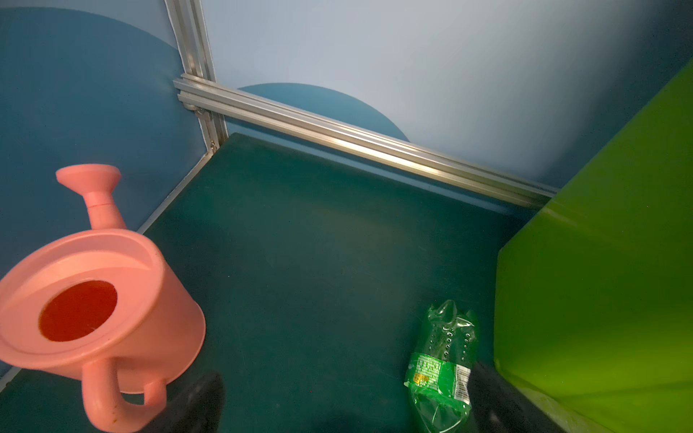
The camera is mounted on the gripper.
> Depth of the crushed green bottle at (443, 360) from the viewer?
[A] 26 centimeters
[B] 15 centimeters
[A] 26 centimeters
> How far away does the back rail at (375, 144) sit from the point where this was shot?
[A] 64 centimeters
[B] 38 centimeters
[B] 38 centimeters
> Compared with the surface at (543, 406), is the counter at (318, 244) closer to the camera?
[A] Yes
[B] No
[B] No
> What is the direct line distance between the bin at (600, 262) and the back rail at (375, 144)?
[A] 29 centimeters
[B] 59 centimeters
[A] 29 centimeters
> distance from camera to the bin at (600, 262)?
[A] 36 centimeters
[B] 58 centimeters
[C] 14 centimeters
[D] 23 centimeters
[D] 23 centimeters
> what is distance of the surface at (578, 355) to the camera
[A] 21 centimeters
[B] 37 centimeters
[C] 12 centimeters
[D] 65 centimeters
[A] 21 centimeters
